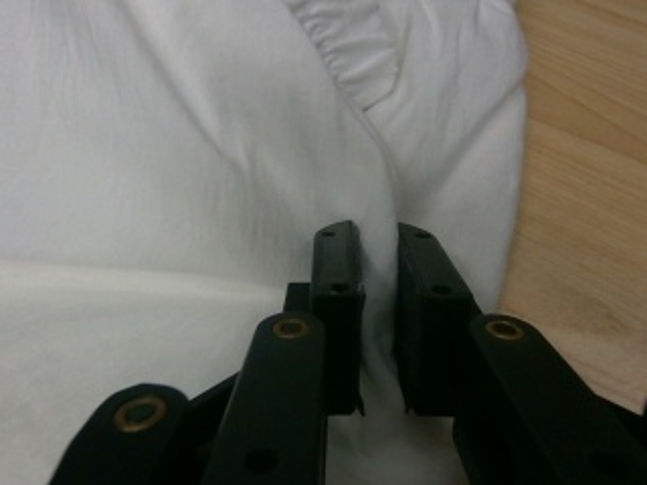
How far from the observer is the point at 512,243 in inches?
4.31

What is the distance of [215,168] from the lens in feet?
0.39

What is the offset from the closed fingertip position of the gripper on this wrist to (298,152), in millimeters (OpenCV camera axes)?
(-17, -31, 8)

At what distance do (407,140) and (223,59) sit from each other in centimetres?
6.9

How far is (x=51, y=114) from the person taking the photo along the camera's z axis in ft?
0.46

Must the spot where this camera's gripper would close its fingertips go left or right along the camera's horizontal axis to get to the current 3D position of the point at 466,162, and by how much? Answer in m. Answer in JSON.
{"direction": "right", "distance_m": 0.027}

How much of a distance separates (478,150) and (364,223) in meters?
0.04

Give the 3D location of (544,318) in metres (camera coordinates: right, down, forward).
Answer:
(0.055, 0.019, 0.109)

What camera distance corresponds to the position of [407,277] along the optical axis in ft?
0.27

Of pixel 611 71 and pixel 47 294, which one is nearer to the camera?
pixel 47 294

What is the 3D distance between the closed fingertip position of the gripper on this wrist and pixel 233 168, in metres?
0.04

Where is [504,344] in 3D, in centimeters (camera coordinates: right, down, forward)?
(2.8, 1.6, 6.6)

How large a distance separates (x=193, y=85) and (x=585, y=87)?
127 mm

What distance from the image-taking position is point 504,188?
0.356 ft

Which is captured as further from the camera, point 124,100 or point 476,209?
point 124,100

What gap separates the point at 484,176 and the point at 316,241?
47 millimetres

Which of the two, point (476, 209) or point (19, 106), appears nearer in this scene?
point (476, 209)

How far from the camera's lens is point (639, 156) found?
0.13m

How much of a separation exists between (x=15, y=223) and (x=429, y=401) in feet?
0.37

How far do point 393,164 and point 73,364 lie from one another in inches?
3.45

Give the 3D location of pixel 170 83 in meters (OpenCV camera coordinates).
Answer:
(-0.048, -0.050, 0.139)

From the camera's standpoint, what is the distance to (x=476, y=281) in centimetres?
9.6

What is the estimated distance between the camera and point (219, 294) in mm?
99

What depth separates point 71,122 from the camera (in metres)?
0.14

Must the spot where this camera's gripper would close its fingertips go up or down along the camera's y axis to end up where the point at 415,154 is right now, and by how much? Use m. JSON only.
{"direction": "up", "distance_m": 0.030}
